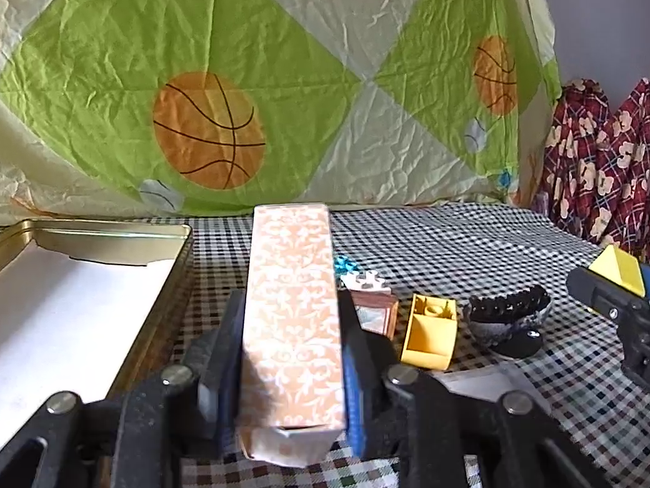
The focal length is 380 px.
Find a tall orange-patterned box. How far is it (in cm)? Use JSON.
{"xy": [291, 411], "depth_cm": 8.0}
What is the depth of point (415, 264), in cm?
41.5
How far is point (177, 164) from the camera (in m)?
0.491
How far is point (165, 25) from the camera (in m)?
0.439
